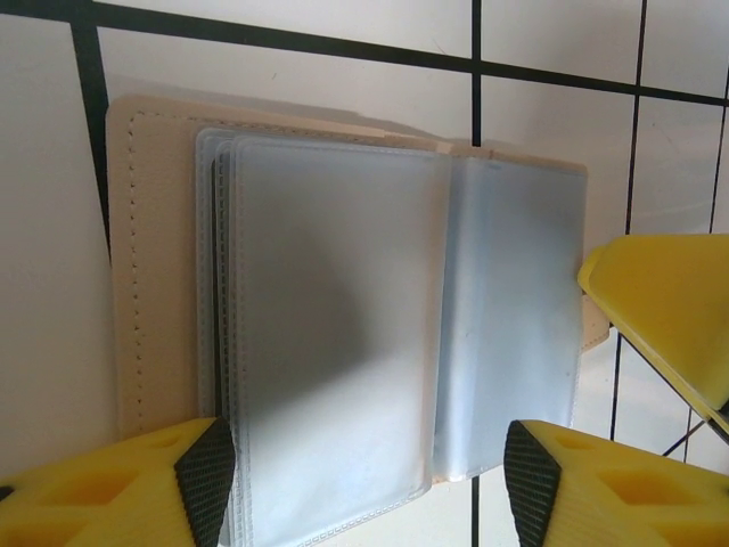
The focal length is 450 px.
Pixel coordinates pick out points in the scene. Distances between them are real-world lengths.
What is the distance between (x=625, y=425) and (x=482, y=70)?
194 mm

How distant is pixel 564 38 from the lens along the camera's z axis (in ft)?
0.50

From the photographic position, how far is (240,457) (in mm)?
98

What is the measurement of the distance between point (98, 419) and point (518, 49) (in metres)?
0.15

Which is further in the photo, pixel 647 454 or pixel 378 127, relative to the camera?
pixel 378 127

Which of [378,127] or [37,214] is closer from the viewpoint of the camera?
[37,214]

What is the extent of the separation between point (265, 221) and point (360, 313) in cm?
3.3

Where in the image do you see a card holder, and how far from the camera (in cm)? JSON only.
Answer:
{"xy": [154, 285], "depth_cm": 8.9}

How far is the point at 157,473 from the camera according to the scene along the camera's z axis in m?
0.07

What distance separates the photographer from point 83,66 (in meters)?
0.08

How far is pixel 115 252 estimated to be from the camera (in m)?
0.08

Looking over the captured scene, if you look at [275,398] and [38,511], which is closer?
[38,511]

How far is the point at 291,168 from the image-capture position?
0.314 ft

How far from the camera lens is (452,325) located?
13.1 centimetres

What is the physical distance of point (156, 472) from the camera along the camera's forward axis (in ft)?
0.22

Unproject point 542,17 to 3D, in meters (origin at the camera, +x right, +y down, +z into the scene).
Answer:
(0.059, -0.084, 0.145)

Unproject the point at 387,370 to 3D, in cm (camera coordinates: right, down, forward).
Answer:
(0.7, 2.5, 11.8)

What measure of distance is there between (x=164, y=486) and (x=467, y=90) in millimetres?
122
